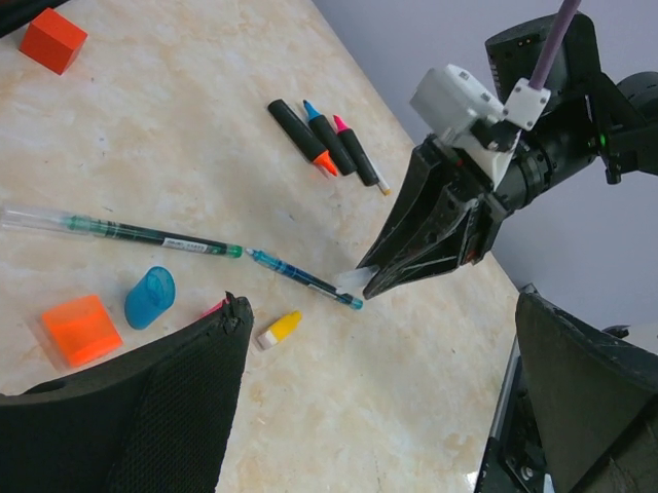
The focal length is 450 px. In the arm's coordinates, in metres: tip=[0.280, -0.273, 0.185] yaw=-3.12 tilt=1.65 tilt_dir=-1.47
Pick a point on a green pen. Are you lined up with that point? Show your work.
Green pen: pixel (21, 216)
Spot straight below the gripper: (163, 451)
Offset right in the picture ≈ -0.119 m
Offset up in the picture ≈ 0.090 m
Picture right, in the arm's axes = (cos(yaw), sin(yaw)) = (cos(-3.12), sin(-3.12)) = (-1.000, -0.022)
Picture up, in the arm's axes = (-sin(yaw), cos(yaw)) = (0.022, -1.000)
Move = offset right × picture right + offset up × picture up = -0.119 × (-1.000, -0.022) + 0.090 × (0.022, -1.000) = (0.121, -0.087) m
Goal = tip + move = (0.280, -0.273) + (0.121, -0.087) = (0.401, -0.360) m
Distance to move = √(0.121² + (-0.087)²) = 0.149 m
Lined up (within 0.02 m)? 0.149 ≥ 0.02, so no
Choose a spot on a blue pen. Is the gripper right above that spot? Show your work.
Blue pen: pixel (268, 261)
Spot straight below the gripper: (163, 451)
Offset right in the picture ≈ 0.025 m
Offset up in the picture ≈ 0.152 m
Picture right, in the arm's axes = (cos(yaw), sin(yaw)) = (cos(-3.12), sin(-3.12)) = (-1.000, -0.022)
Picture up, in the arm's axes = (-sin(yaw), cos(yaw)) = (0.022, -1.000)
Move = offset right × picture right + offset up × picture up = 0.025 × (-1.000, -0.022) + 0.152 × (0.022, -1.000) = (-0.022, -0.153) m
Goal = tip + move = (0.280, -0.273) + (-0.022, -0.153) = (0.258, -0.426) m
Distance to move = √((-0.022)² + (-0.153)²) = 0.155 m
Lined up (within 0.02 m)? 0.155 ≥ 0.02, so no
